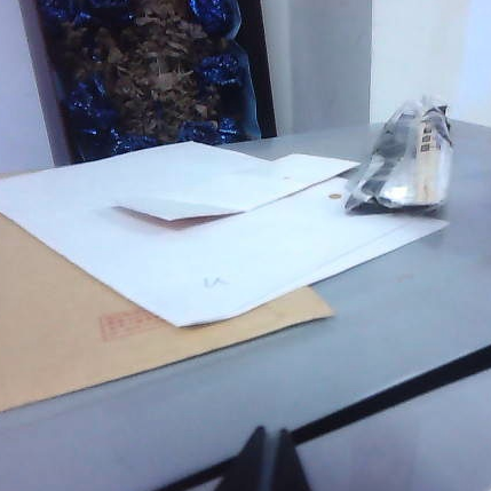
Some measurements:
[request] How far in front of the end effector tip, along its axis, is the tan envelope at (26, 319)?
[reply] 6.2 cm
[request] fingertips—the crumpled silver foil packet at (404, 159) distance?
[reply] 23.2 cm
[request] How far do I need to slide sideways to line up with the tan envelope at (26, 319)?
[reply] 8.3 cm left
